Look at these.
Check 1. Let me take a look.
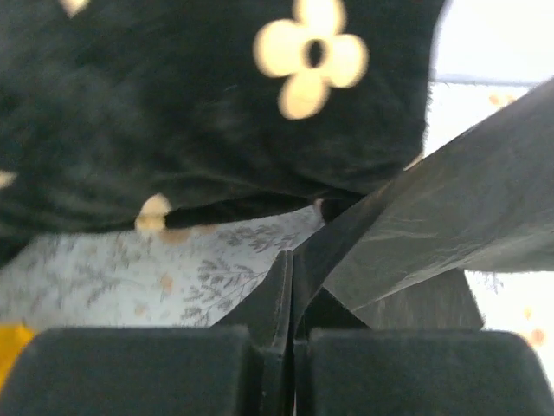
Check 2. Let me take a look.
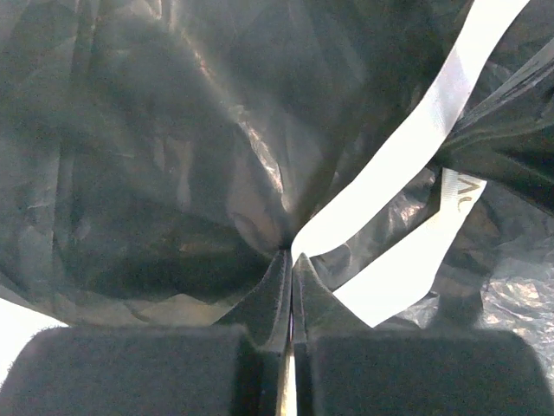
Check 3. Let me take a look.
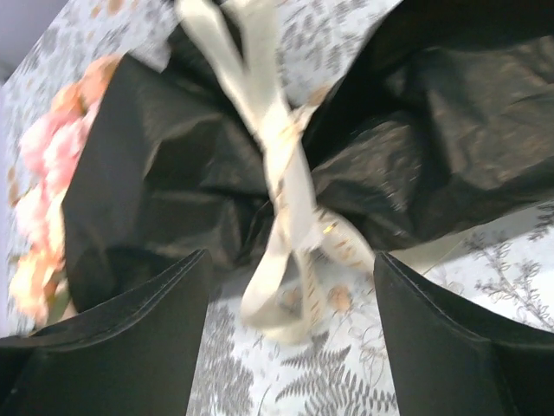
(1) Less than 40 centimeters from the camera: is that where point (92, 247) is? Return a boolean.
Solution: true
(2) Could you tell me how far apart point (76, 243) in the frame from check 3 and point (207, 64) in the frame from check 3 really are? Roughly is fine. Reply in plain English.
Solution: About 16 centimeters, straight-line.
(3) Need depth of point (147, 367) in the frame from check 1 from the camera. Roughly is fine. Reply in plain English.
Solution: 3 centimeters.
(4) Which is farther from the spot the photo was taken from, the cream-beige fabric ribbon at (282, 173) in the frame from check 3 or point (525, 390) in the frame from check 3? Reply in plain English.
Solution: The cream-beige fabric ribbon at (282, 173) in the frame from check 3 is further.
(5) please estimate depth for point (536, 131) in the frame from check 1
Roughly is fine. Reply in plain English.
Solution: Close to 21 centimeters.
